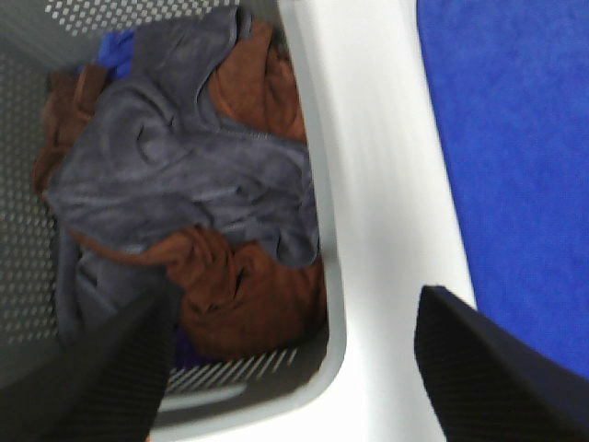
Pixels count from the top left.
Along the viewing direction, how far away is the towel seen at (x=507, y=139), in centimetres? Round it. 45
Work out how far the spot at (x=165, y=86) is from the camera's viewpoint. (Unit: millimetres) 435
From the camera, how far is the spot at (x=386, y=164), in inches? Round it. 18
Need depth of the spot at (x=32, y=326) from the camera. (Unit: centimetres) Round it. 37
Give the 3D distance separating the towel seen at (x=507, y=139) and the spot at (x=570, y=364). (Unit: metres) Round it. 0.21
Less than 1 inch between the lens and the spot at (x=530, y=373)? No
